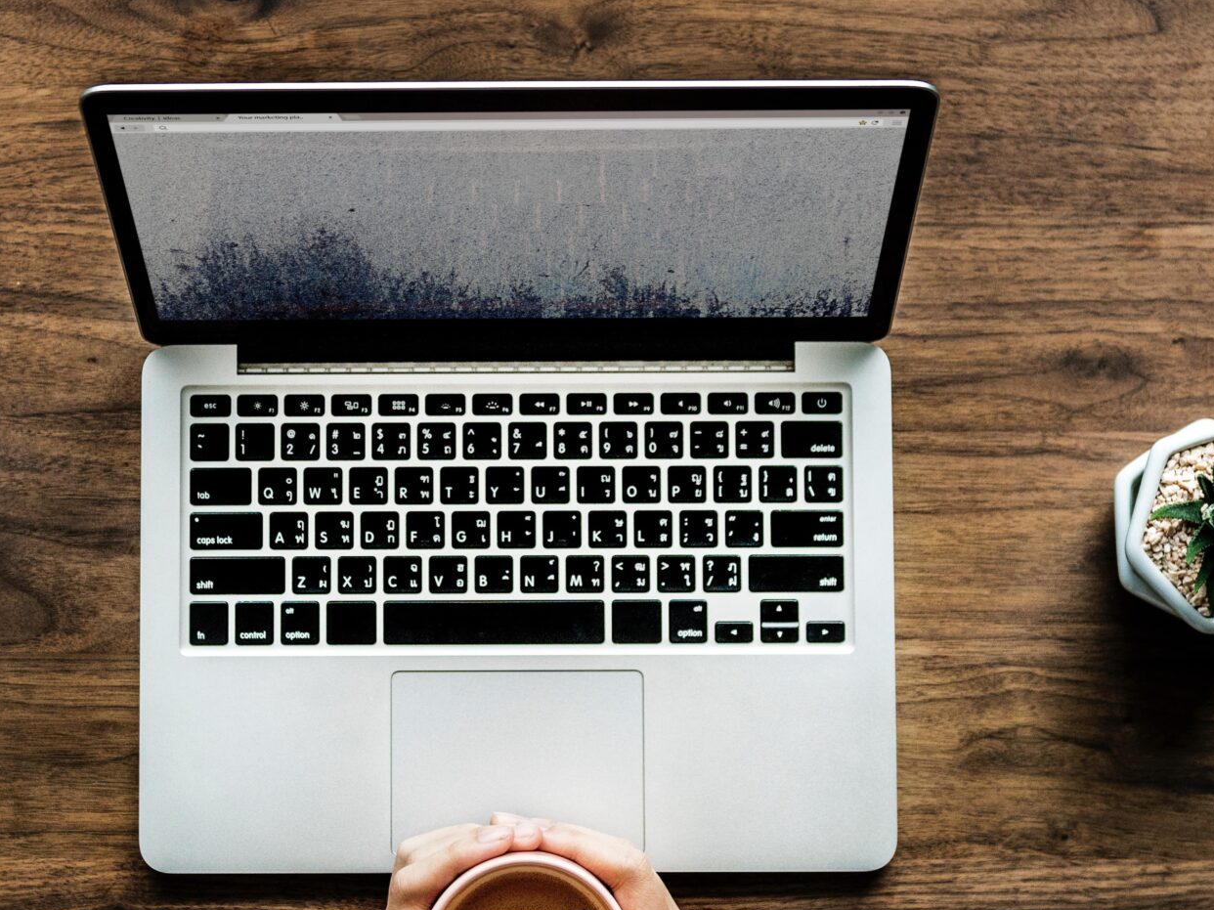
The silver laptop seen at (x=517, y=464) lies at roughly 28.3 inches from the camera.
The depth at the laptop keyboard seen at (x=515, y=517) is 28.3 inches.
The distance of the spot at pixel (x=743, y=365) from the silver laptop seen at (x=517, y=464) is about 4.0 inches.
